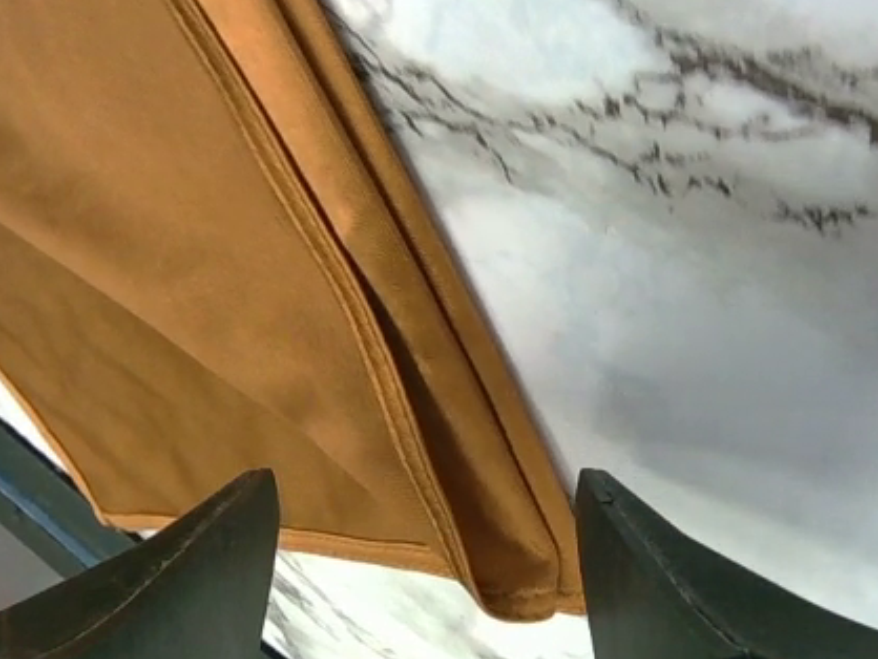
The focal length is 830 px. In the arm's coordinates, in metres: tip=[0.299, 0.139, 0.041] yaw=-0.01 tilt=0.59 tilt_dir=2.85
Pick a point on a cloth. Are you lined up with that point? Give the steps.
Cloth: pixel (80, 82)
Spot straight below the gripper: (489, 413)
Gap right in the image: about -0.102 m
Gap up in the image: about 0.046 m
Image right, in the arm's axes = (cos(yaw), sin(yaw)) = (cos(-0.01), sin(-0.01)) = (1.000, -0.010)
Image up, in the arm's axes = (-sin(yaw), cos(yaw)) = (0.010, 1.000)
Move = gap right * image right + gap up * image up = -0.102 * (1.000, -0.010) + 0.046 * (0.010, 1.000) = (-0.102, 0.047) m
Goal = tip + move = (0.299, 0.139) + (-0.102, 0.047) = (0.197, 0.186) m
Length of the move = sqrt((-0.102)^2 + 0.047^2) = 0.112 m
Lined up (within 0.02 m)? 0.112 >= 0.02, so no
